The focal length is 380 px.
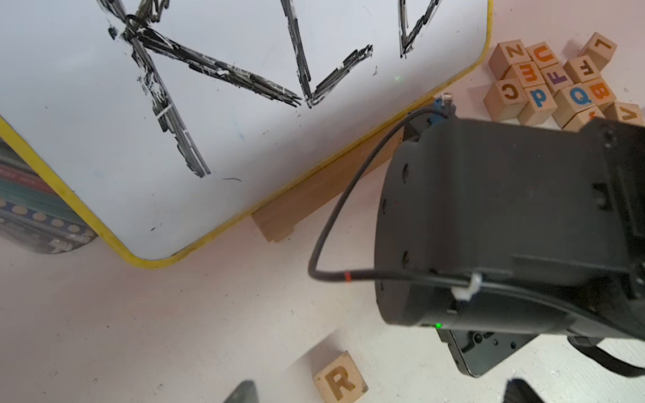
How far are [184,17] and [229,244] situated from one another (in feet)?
0.588

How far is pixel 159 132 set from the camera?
23.4cm

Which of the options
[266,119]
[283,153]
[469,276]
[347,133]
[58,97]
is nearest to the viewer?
[469,276]

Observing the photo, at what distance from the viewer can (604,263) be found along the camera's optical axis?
0.091 m

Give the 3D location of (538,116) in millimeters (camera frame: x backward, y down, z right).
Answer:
(-372, -85, 231)

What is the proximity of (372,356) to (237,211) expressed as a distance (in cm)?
14.9

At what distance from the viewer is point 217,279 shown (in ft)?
1.080

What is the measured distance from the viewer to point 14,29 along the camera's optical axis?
18.2 cm

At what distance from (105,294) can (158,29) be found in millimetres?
207

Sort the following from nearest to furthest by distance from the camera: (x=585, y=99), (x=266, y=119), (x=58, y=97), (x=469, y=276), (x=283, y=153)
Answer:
(x=469, y=276) < (x=58, y=97) < (x=266, y=119) < (x=283, y=153) < (x=585, y=99)

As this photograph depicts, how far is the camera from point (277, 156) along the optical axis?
0.283 metres

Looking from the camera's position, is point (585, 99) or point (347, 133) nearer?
point (347, 133)

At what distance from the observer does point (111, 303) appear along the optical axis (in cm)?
32.3

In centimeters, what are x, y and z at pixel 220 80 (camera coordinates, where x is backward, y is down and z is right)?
(-23.6, -6.7, -5.8)

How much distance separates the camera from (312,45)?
0.254 m

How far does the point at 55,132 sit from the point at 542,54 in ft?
1.404

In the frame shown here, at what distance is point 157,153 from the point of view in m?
0.239

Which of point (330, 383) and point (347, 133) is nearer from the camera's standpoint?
point (330, 383)

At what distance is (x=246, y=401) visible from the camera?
93 mm

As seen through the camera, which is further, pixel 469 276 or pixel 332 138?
pixel 332 138

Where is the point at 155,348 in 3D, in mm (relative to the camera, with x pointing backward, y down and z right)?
(-311, 102, -121)

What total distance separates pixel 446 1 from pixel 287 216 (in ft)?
0.673

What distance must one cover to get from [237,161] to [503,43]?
0.316m
